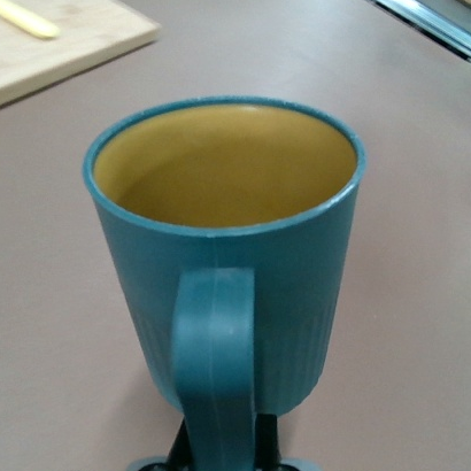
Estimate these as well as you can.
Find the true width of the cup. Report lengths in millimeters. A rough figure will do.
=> Approximately 68 millimetres.
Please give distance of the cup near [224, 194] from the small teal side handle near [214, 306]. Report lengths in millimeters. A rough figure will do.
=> I'd say 79 millimetres.
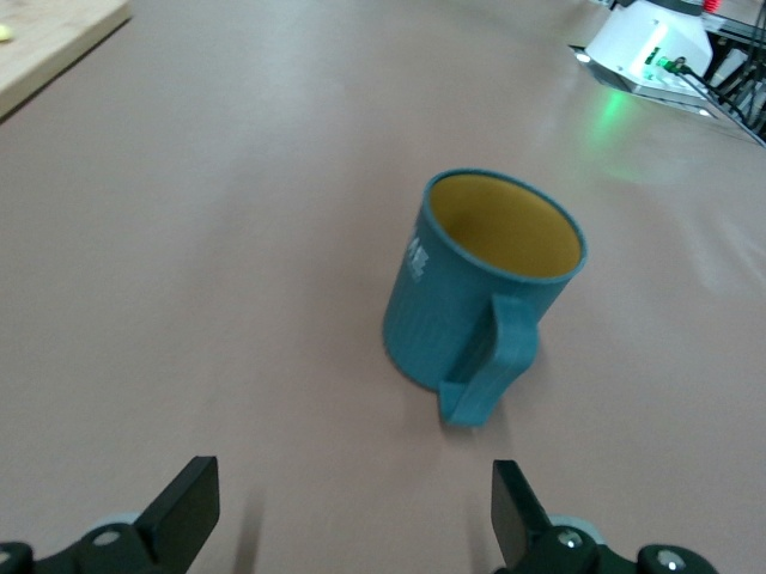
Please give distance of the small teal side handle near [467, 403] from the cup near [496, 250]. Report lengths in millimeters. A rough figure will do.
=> I'd say 93 millimetres.
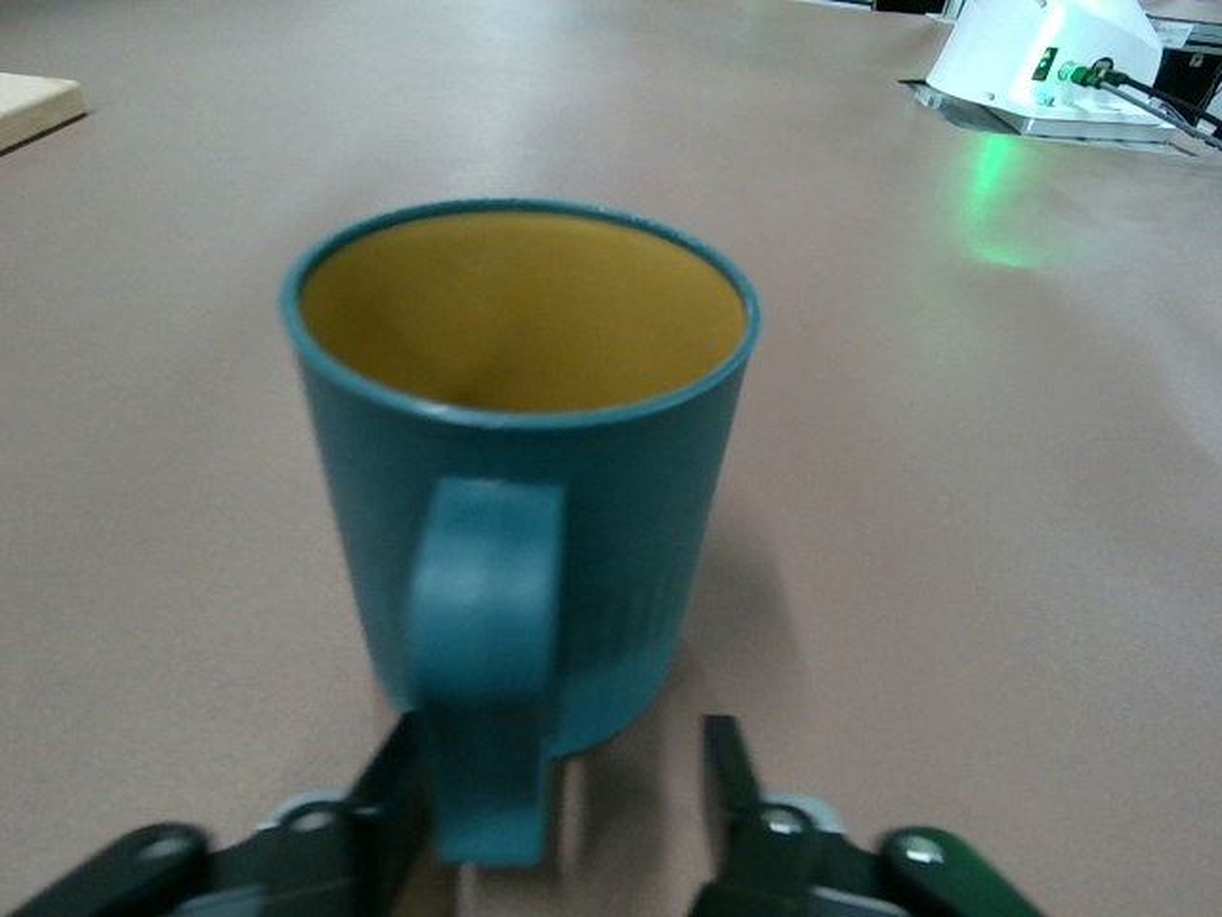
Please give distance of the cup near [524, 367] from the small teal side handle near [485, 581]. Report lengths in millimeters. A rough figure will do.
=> I'd say 87 millimetres.
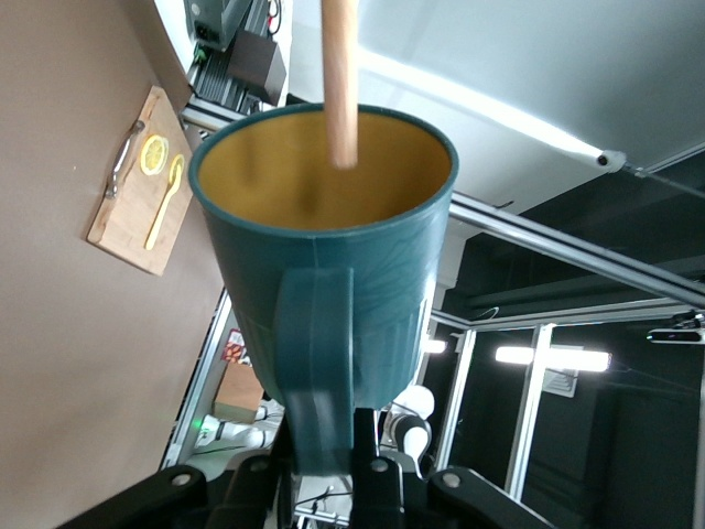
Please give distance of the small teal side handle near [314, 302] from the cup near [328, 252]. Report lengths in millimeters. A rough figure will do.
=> I'd say 13 millimetres.
